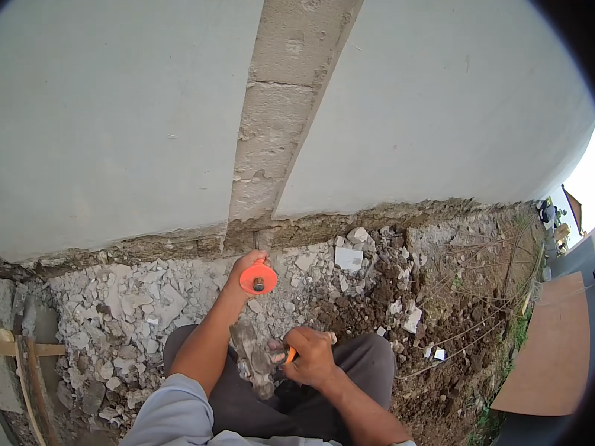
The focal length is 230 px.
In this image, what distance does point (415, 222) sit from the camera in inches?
39.34

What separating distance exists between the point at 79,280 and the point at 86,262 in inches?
3.05

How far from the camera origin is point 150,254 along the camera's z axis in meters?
0.520

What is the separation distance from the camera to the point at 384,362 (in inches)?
19.09

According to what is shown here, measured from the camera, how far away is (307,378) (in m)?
0.309

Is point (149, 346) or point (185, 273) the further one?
point (185, 273)

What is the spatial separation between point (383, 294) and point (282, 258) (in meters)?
0.371

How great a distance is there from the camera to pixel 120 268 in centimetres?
48.7

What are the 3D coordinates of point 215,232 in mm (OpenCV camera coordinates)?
(-191, 21, 515)

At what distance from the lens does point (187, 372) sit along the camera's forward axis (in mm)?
322

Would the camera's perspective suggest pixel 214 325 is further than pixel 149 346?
No

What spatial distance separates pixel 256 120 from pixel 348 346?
572 millimetres

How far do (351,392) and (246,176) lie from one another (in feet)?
1.420

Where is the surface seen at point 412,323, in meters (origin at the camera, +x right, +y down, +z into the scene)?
(0.445, 0.363, 0.727)

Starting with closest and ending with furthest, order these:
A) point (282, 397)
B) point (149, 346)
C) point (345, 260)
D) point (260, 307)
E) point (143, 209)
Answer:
point (143, 209)
point (149, 346)
point (282, 397)
point (260, 307)
point (345, 260)

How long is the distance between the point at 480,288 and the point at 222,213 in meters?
1.549

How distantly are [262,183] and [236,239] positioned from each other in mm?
306

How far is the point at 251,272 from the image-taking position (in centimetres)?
46.5

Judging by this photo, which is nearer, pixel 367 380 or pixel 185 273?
pixel 367 380

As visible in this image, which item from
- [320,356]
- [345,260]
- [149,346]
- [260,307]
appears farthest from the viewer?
[345,260]

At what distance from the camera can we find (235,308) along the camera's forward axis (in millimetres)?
443

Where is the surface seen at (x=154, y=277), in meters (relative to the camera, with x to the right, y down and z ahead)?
(-0.381, 0.144, 0.517)

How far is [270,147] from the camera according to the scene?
365 millimetres
